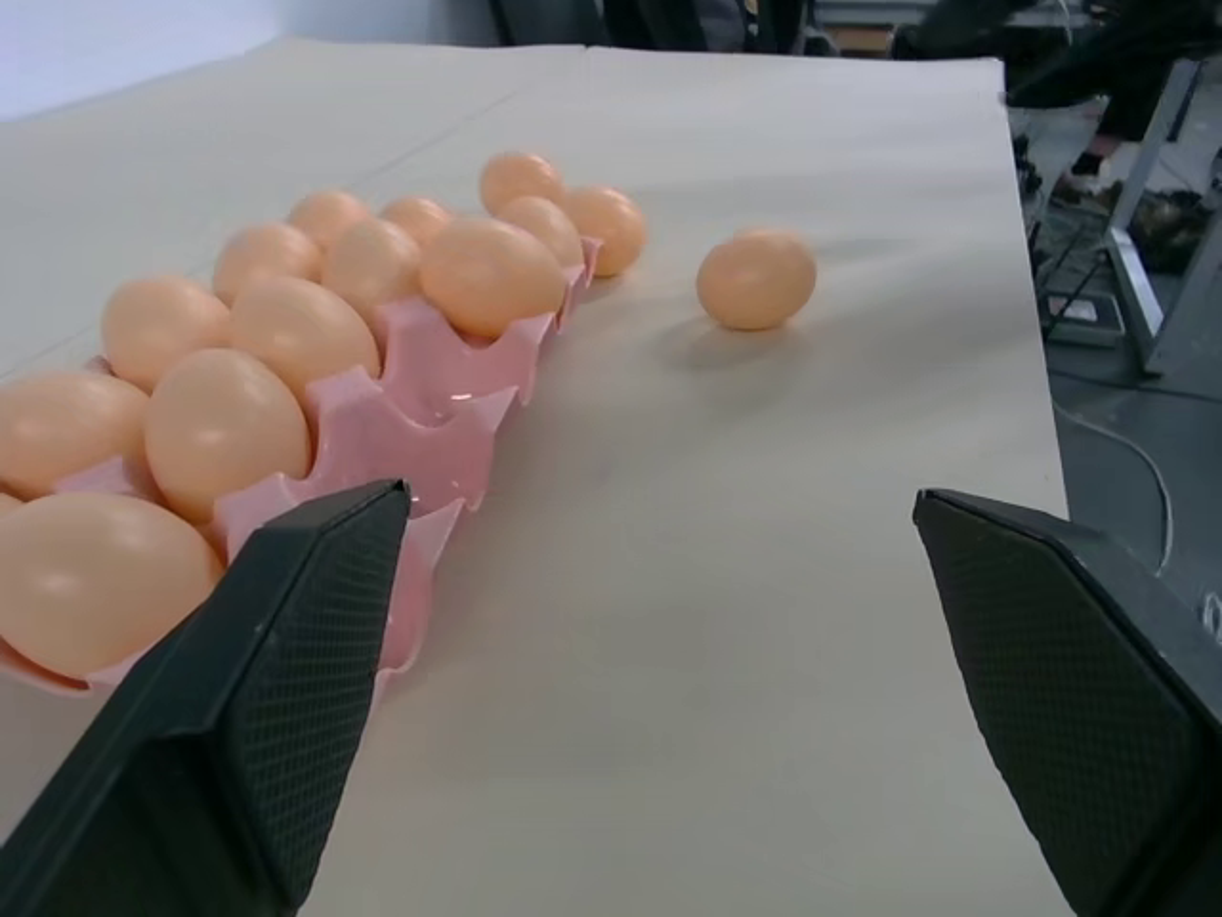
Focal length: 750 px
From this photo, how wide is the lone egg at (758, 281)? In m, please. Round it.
Approximately 0.04 m.
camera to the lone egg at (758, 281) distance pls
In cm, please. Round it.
That's 26 cm.
